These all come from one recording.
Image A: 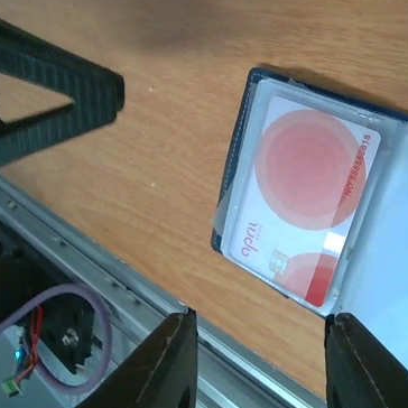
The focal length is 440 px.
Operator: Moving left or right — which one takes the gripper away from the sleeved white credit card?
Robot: Left
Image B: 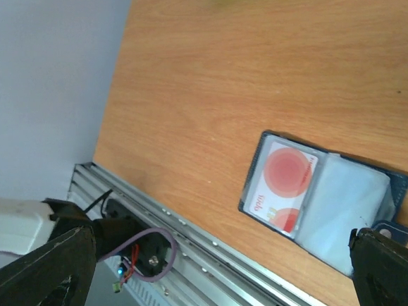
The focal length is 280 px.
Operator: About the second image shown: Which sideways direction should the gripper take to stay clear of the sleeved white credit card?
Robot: Left
